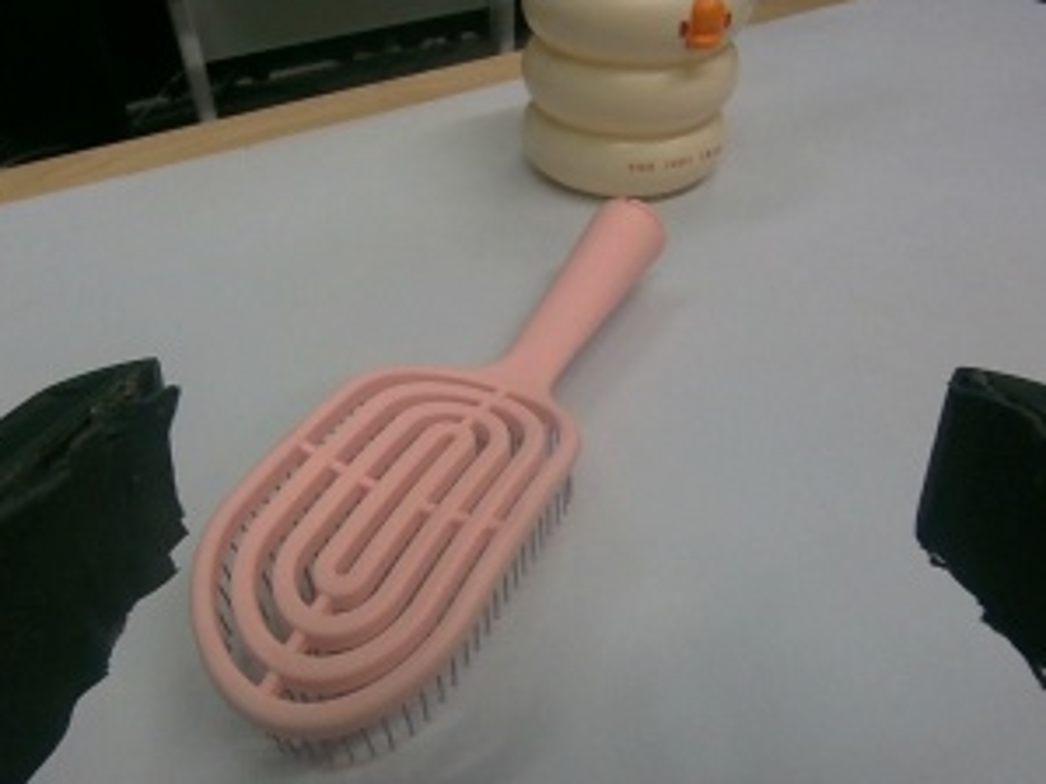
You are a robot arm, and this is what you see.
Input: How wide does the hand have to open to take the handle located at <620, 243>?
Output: Around 0.8 inches across.
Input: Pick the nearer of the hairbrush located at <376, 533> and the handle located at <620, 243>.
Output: Going with the hairbrush.
